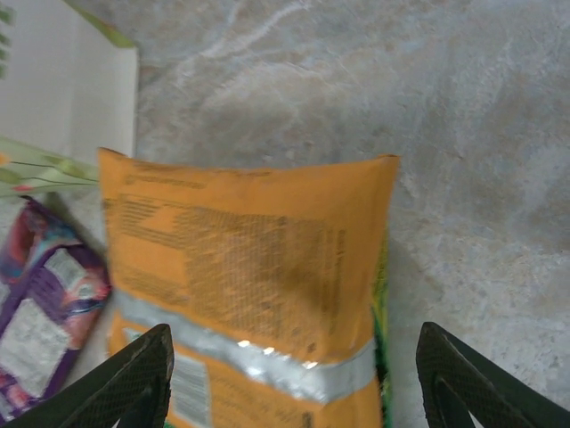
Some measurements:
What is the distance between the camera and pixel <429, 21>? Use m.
Depth: 0.193 meters.

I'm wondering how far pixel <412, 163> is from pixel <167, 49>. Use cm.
approx 20.9 centimeters

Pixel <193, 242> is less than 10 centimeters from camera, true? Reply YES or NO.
NO

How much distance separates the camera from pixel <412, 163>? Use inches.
Its depth is about 7.4 inches.

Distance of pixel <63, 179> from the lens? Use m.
Pixel <63, 179> sits about 0.240 meters away.

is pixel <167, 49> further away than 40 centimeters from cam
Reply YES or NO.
NO

